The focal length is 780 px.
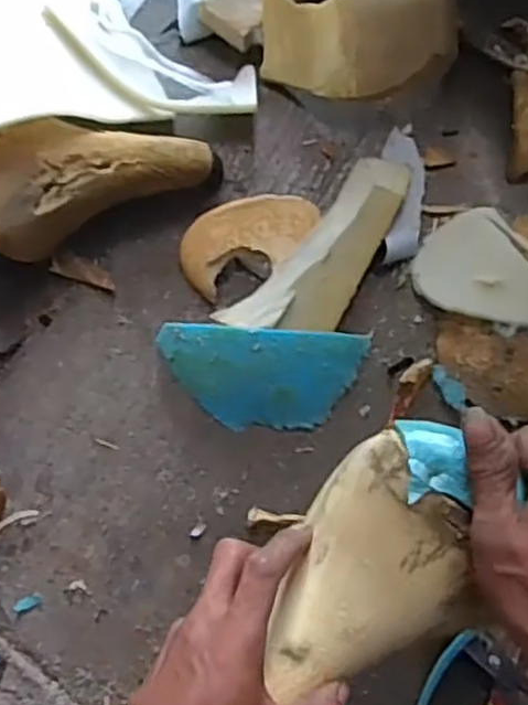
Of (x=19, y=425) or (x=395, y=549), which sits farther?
(x=19, y=425)

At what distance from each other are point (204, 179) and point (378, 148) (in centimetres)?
16.6

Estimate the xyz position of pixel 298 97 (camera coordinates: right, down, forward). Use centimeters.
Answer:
(3.3, -24.2, 74.2)

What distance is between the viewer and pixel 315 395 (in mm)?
657

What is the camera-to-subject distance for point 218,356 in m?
0.65

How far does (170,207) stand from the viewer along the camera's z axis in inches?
28.24

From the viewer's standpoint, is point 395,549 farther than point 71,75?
No

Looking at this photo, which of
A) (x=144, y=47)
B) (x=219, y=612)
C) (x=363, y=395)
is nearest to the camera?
(x=219, y=612)

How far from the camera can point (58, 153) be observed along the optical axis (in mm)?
654

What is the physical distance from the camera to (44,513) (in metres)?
0.66

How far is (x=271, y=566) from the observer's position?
423 millimetres

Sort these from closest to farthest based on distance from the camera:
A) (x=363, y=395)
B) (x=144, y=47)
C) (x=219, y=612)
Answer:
(x=219, y=612) → (x=363, y=395) → (x=144, y=47)

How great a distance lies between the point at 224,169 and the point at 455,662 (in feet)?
1.55

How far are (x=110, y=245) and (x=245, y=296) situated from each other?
0.14m

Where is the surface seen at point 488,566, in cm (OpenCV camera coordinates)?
(11.3, 10.8, 38.6)

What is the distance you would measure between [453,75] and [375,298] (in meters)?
0.23

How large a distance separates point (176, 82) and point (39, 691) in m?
0.54

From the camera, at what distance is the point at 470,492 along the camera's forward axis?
1.337ft

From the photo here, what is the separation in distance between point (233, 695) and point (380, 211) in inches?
16.90

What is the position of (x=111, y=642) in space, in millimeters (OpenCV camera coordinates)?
(-124, 237, 633)

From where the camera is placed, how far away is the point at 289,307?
0.66m

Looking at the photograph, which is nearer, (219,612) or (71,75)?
(219,612)

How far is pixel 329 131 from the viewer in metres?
0.73
